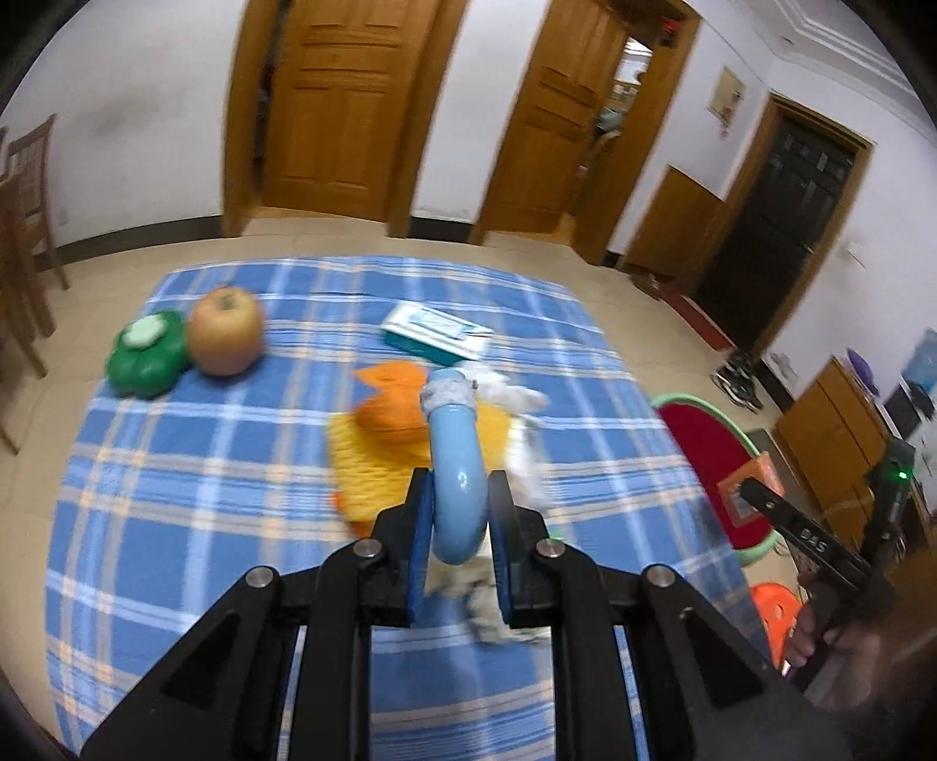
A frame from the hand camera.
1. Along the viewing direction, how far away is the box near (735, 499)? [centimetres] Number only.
22
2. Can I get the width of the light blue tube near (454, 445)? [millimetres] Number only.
17
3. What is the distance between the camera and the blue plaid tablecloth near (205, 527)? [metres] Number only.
0.16
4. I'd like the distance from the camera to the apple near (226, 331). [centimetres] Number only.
21
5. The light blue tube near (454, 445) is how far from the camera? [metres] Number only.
0.12
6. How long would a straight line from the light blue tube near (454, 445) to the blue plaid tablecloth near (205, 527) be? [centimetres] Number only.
17
